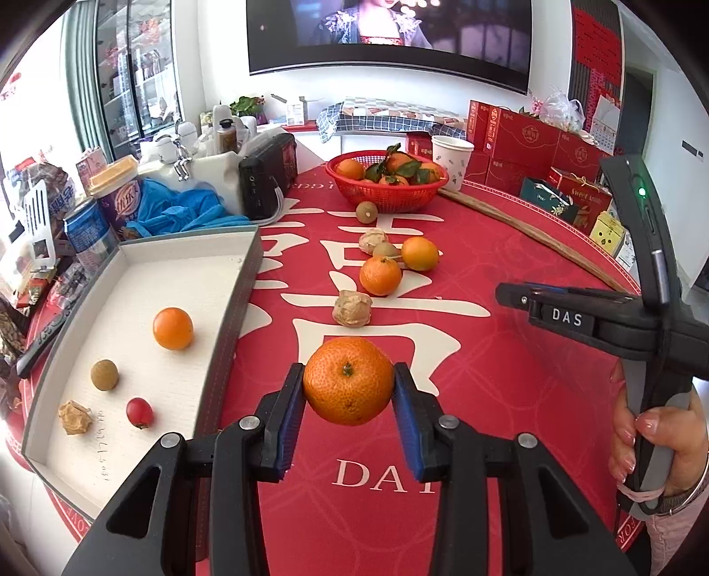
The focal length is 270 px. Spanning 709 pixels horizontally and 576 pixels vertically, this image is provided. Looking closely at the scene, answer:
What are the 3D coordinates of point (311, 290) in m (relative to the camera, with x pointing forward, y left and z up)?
(0.243, 0.032, 0.011)

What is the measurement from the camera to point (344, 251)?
28.2 cm

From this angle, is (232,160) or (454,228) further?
(454,228)

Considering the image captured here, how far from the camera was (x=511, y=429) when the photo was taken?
0.149 m

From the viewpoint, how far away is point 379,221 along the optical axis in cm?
32.6

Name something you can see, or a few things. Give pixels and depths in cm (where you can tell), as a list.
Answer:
- red basket (385, 195): 30.1 cm
- red tablecloth (509, 398): 16.5 cm
- white tray (230, 310): 18.9 cm
- orange fruit (172, 328): 17.4 cm
- brown fruit (104, 375)
- mandarin (348, 379): 9.5 cm

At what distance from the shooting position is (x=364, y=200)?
0.319 meters

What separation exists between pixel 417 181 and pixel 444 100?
1678mm

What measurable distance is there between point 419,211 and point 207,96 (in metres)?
2.107

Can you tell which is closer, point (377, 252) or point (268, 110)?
point (377, 252)

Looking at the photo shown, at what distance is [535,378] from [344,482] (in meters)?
0.164

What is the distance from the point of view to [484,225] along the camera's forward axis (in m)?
0.329

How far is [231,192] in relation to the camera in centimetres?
29.6

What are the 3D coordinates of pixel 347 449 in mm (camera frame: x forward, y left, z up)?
(149, 0, -89)

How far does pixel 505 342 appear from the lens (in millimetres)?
200

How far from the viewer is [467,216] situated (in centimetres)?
34.3

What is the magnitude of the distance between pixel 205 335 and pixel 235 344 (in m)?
0.031

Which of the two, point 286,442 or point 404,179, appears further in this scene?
point 404,179
